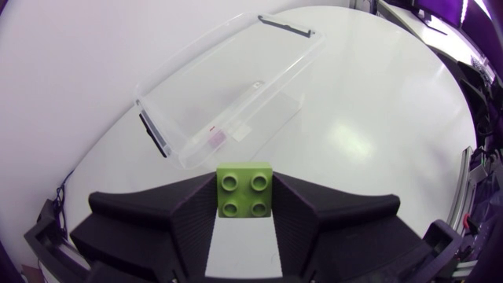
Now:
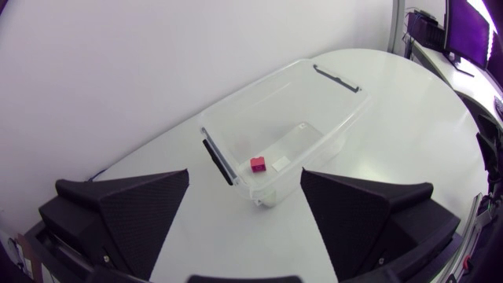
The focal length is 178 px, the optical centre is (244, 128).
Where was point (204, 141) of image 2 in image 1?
[140, 114]
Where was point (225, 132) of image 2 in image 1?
[168, 102]
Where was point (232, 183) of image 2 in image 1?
[165, 154]
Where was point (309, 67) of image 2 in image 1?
[254, 19]
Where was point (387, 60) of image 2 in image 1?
[350, 16]
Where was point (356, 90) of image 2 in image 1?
[308, 34]
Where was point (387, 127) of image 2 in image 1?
[355, 78]
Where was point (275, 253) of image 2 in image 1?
[243, 230]
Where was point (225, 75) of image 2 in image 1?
[172, 46]
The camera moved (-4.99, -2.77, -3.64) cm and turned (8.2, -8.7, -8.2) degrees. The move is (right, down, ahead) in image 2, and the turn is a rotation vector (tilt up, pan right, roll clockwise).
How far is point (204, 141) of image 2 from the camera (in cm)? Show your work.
Match in image 1: (140, 114)
Lens distortion: too large to triangulate
Depth ≈ 28.8 cm
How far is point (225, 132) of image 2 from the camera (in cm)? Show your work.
Match in image 1: (168, 102)
Lens distortion: too large to triangulate
Depth ≈ 37.1 cm
